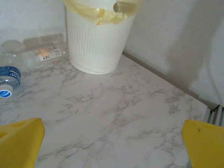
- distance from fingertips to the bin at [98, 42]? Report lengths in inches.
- About 15.5 in.
